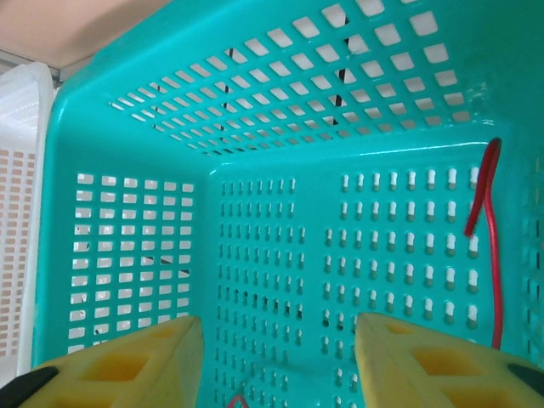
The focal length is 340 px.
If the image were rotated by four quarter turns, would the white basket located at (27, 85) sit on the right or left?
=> Left.
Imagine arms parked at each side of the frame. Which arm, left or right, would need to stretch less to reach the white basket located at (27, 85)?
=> Left.
